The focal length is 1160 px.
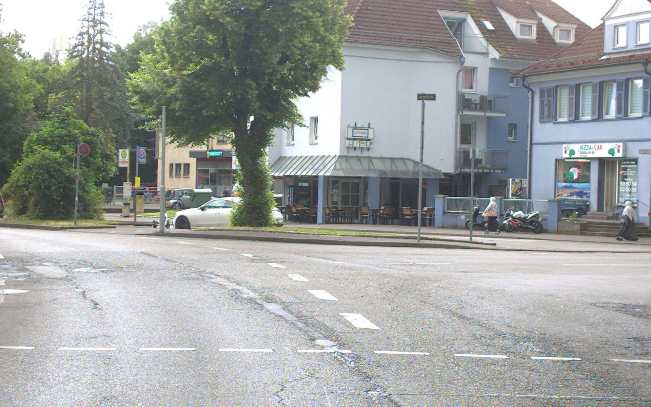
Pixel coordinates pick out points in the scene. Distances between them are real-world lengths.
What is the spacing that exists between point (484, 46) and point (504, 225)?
16711 millimetres

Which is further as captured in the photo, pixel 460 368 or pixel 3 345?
pixel 3 345

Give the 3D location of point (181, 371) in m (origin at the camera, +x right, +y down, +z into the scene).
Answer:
(-1.13, 1.37, 9.32)

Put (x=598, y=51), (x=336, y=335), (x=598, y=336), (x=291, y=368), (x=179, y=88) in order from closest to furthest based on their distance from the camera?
(x=291, y=368) < (x=336, y=335) < (x=598, y=336) < (x=179, y=88) < (x=598, y=51)

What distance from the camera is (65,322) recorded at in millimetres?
12552

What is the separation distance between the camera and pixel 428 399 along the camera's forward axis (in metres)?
8.42

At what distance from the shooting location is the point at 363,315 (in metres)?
13.8

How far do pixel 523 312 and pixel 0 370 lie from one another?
7.77 meters

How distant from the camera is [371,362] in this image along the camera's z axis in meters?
10.0

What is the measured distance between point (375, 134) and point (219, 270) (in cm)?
3719

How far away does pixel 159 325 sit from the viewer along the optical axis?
1234cm

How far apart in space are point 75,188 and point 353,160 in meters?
16.5

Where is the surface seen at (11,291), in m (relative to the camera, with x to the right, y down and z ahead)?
(-4.26, 1.25, 15.85)

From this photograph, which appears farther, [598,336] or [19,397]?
[598,336]

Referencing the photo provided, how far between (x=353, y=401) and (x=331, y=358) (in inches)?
77.7

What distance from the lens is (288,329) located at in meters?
12.1

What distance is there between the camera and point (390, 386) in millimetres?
8794

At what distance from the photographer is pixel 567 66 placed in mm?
52752

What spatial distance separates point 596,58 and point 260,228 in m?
21.5

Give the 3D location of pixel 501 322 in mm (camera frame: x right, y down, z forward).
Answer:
(2113, 1439, 13730)

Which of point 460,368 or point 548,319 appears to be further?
point 548,319

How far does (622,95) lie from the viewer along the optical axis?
50211 millimetres

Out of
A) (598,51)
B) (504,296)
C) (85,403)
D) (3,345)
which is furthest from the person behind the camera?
(598,51)
